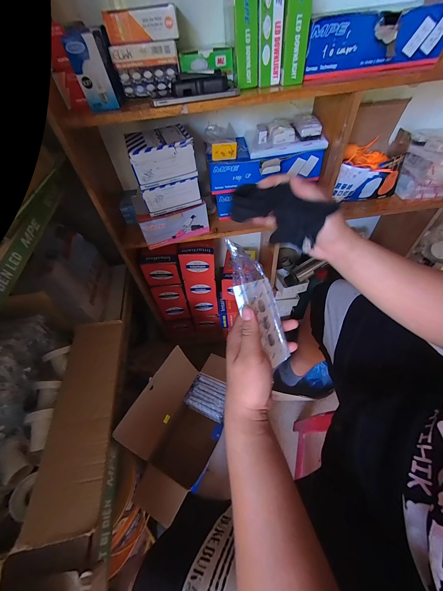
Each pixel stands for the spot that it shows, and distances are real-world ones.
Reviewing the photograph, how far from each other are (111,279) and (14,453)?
0.607 m

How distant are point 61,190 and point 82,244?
0.752 ft

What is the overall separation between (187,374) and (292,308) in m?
0.572

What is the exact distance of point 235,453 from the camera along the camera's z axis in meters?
0.251

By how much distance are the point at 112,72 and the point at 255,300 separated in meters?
0.528

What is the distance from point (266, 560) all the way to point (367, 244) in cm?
37.4

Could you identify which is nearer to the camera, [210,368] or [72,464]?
[72,464]

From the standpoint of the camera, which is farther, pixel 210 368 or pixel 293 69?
pixel 210 368

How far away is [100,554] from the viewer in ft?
1.479

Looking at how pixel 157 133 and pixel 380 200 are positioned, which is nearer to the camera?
pixel 157 133

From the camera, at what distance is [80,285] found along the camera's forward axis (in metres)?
0.684

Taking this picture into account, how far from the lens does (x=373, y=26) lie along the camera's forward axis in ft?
1.378

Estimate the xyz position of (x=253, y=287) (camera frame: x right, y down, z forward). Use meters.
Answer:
(0.042, -0.011, 0.311)

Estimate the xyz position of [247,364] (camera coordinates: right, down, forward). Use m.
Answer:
(0.029, 0.078, 0.259)

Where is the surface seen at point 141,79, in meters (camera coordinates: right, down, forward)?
(-0.161, -0.435, 0.464)

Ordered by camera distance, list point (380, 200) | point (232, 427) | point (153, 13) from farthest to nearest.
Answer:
point (380, 200)
point (153, 13)
point (232, 427)

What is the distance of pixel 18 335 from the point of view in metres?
0.410

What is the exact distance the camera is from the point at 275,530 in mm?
215

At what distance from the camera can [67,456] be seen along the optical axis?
341 millimetres

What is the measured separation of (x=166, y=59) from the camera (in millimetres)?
446

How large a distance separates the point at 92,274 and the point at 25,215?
34.2 centimetres

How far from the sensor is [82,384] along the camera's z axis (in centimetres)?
40.8

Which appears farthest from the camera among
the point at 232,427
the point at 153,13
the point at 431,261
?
the point at 431,261
